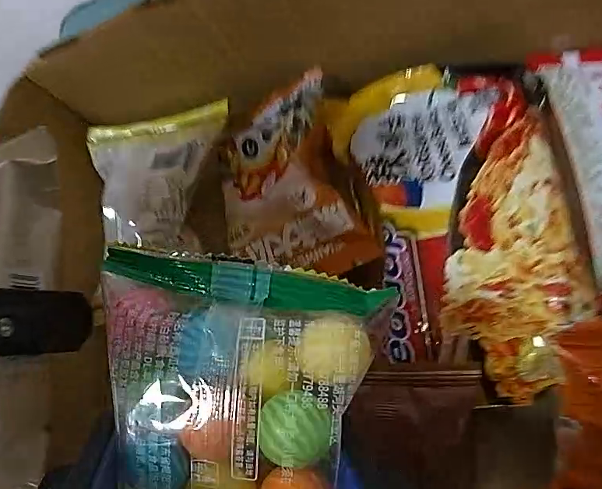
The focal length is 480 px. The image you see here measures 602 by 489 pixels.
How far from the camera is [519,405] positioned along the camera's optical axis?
0.173 meters

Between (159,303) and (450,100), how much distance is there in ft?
0.581

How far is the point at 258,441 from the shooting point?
9.2cm

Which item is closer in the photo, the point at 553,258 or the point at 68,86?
the point at 553,258

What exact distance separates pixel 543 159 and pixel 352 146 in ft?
0.300

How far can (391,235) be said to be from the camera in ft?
0.628

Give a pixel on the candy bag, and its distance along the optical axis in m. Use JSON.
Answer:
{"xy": [235, 420], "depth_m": 0.093}

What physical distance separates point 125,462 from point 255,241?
0.506 ft

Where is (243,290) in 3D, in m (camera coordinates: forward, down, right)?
(0.104, 0.010, -0.012)

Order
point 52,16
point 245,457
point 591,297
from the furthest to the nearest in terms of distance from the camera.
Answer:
1. point 52,16
2. point 591,297
3. point 245,457

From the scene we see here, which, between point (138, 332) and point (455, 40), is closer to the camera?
point (138, 332)

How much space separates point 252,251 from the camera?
0.238 metres

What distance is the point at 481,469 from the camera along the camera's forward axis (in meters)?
0.172

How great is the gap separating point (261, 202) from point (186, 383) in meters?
0.143

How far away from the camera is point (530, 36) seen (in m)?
0.216

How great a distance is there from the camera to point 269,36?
0.225 m

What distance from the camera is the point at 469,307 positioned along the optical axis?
6.72 inches

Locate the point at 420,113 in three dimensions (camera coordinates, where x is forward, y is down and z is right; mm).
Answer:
(225, -64, 59)
